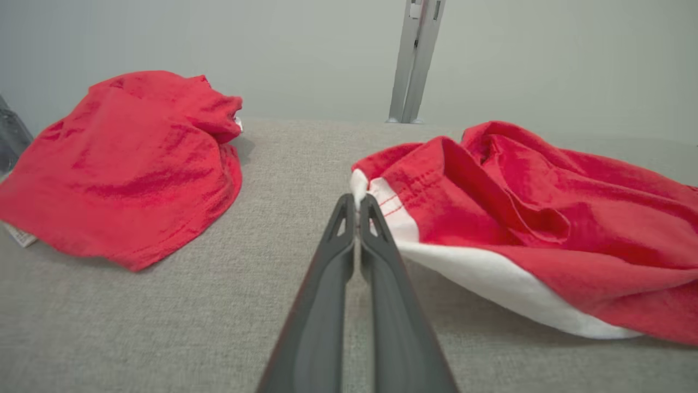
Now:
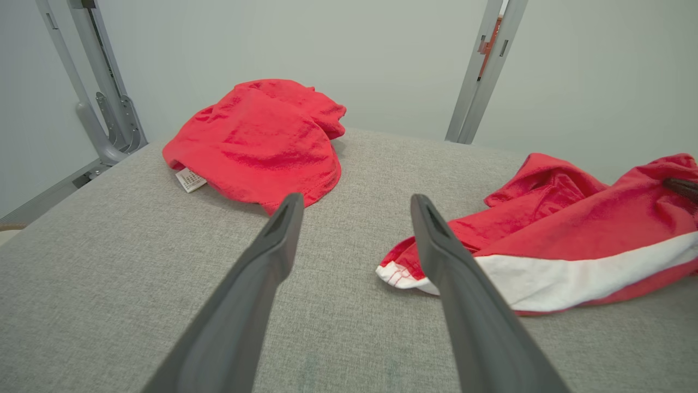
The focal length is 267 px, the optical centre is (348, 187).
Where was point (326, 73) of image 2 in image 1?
[244, 56]
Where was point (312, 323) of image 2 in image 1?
out of view
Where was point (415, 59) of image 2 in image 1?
[342, 30]
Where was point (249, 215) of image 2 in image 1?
[101, 272]
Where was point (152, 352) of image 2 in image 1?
out of view
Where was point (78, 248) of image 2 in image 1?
out of view
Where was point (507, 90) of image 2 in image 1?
[446, 57]
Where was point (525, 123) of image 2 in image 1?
[469, 91]
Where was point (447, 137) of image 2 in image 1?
[391, 116]
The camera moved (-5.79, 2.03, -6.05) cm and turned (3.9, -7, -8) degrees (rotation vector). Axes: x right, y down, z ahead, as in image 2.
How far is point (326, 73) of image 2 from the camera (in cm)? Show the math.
In image 1: (244, 56)
Lens distortion: small
Without the rotation = (244, 56) rotated by (-3.9, 7, 8) degrees = (299, 72)
Parallax in x = 299 − 326 = -27 px
Pixels from centre = 299 − 348 = -49 px
Depth = (focal length × move right − pixels from centre × move ahead) / parallax = (267 × (-5.79) − (-49) × (-6.05)) / (-27) = (-1545.93 − 296.45) / (-27) = -1842.38 / (-27) = 68.2 cm
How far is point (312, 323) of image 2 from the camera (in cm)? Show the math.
In image 1: out of view, so can't triangulate
Estimated depth ≈ 17.7 cm
